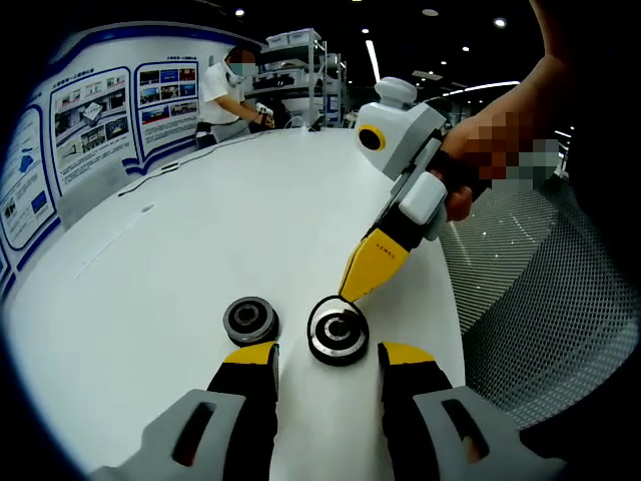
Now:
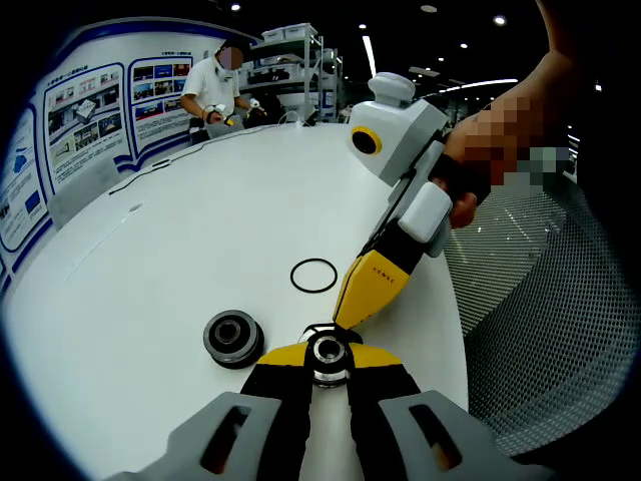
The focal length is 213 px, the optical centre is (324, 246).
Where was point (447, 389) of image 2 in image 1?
[446, 365]
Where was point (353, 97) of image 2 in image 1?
[356, 102]
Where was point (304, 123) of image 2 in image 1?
[310, 128]
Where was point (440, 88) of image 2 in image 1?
[443, 92]
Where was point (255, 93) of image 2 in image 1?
[261, 98]
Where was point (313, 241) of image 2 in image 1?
[322, 235]
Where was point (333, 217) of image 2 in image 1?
[339, 215]
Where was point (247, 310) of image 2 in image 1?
[263, 296]
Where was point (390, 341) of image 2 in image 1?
[392, 321]
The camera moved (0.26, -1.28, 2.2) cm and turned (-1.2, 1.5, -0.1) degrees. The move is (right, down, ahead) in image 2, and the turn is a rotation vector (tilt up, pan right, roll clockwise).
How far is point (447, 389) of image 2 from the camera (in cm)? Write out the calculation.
Same point in image 1: (446, 365)
Lens distortion: too large to triangulate
Estimated depth ≈ 10.7 cm
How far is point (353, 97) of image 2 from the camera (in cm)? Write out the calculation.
Same point in image 1: (356, 102)
Lens distortion: too large to triangulate
Estimated depth ≈ 409.0 cm
